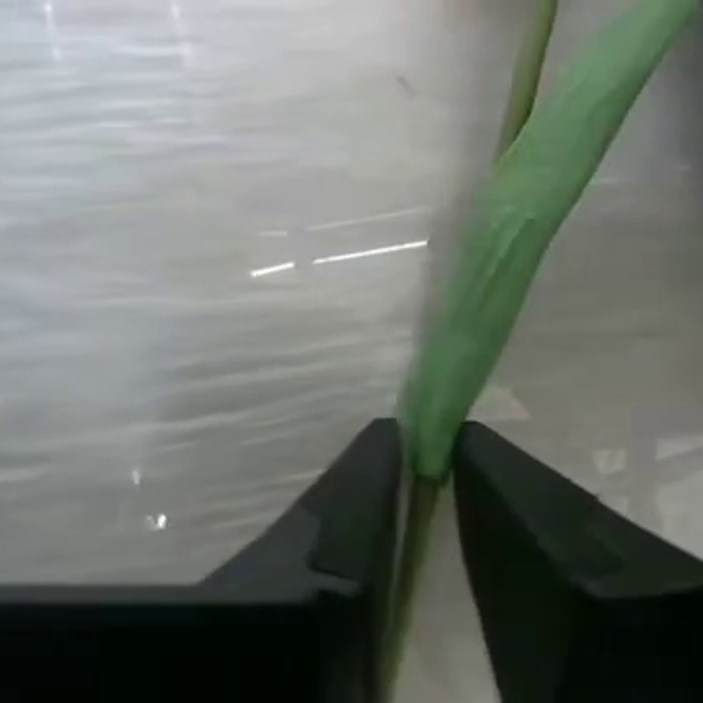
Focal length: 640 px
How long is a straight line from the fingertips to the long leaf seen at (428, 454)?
0.4 inches
